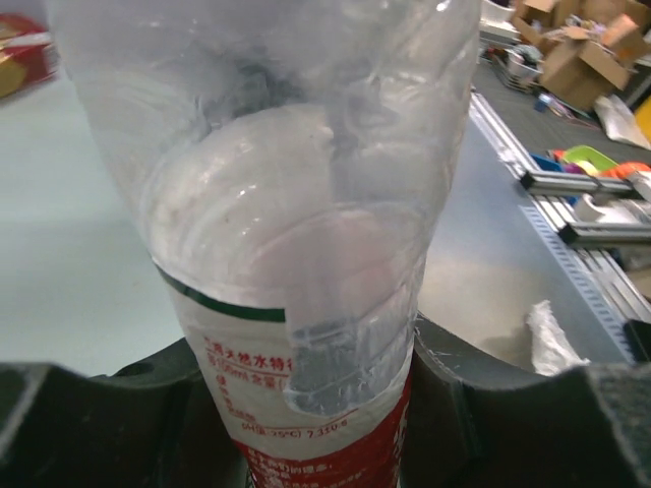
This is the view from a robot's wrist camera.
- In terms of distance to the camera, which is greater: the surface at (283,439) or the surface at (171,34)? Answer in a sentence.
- The surface at (283,439) is more distant.
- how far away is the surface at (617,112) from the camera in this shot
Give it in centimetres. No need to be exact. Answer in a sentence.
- The camera is 359 cm from the surface at (617,112).
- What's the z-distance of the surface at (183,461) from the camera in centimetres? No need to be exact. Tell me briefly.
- Roughly 7 cm.
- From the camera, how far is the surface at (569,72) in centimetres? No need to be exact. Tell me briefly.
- Estimated at 353 cm.
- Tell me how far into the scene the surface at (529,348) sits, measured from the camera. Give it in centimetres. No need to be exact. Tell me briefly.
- Around 45 cm.
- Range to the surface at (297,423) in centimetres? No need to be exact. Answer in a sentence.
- The camera is 7 cm from the surface at (297,423).
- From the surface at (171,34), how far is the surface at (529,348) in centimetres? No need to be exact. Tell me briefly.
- Estimated: 50 cm.
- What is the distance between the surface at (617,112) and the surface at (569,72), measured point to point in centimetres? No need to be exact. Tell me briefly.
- Close to 59 cm.
